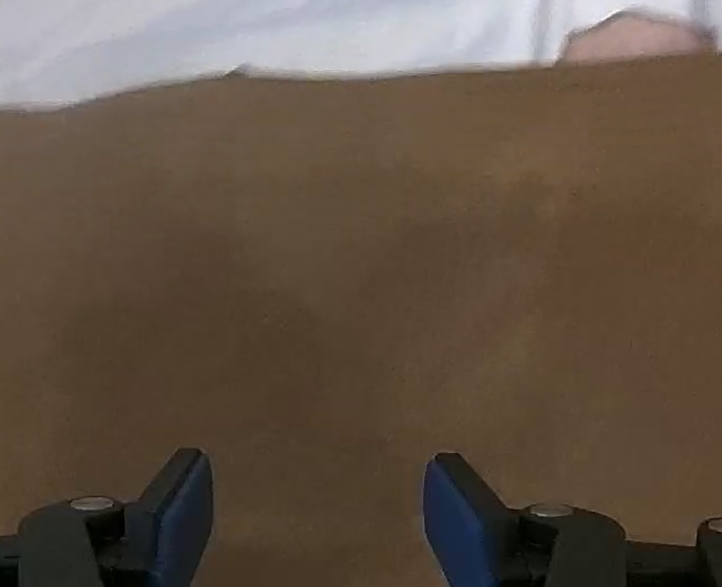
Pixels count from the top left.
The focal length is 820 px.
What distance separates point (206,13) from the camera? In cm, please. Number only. 34.1
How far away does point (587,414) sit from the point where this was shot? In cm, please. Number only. 20.1
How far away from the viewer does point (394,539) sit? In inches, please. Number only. 7.8
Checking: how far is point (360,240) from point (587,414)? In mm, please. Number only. 88
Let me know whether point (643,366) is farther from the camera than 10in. No.
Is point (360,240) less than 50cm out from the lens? Yes.
